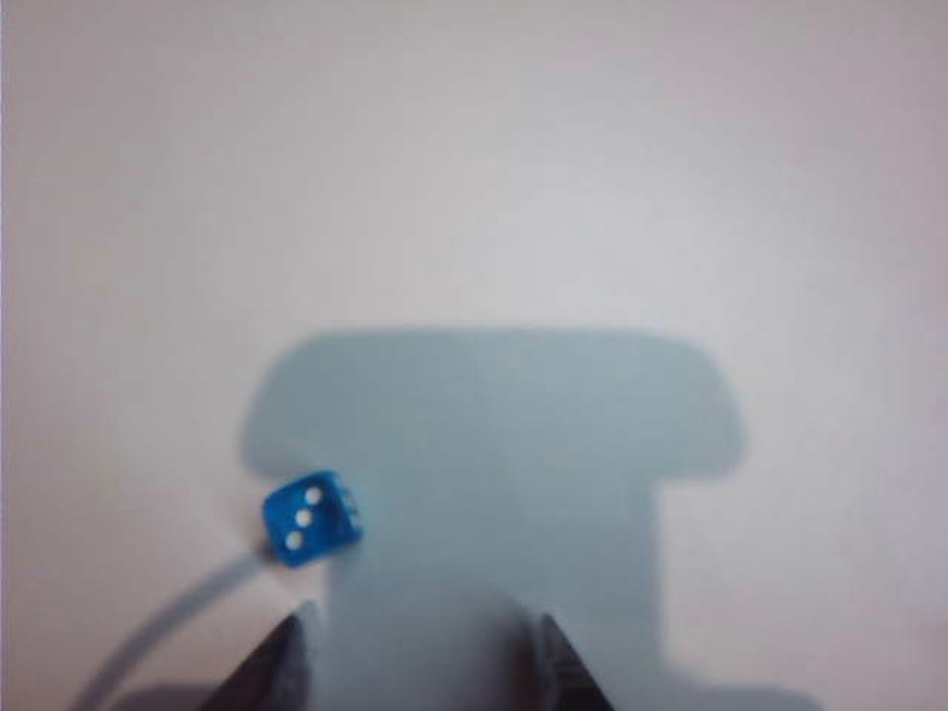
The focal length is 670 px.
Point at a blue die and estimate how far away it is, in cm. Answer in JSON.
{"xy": [311, 514], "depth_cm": 10.2}
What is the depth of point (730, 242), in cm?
12.4
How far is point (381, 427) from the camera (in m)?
0.116
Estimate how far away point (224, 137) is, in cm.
13.2
